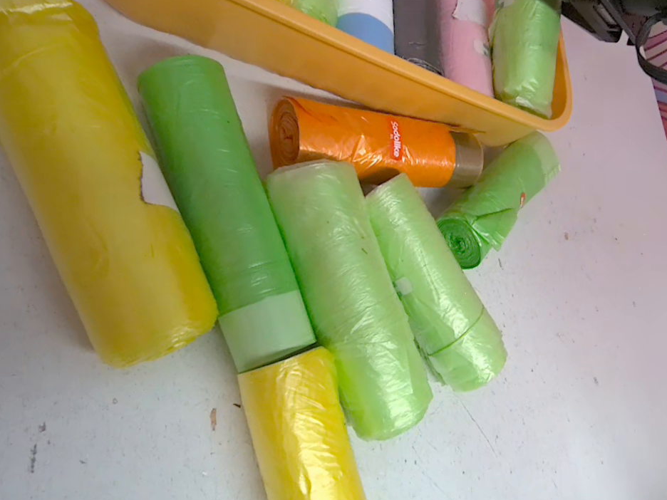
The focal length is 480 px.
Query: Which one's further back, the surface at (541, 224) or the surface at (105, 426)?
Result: surface at (541, 224)
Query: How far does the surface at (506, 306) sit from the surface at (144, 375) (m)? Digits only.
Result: 0.260
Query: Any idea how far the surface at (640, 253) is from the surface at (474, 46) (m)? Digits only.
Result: 0.328
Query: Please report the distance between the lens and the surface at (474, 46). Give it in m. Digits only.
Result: 0.358
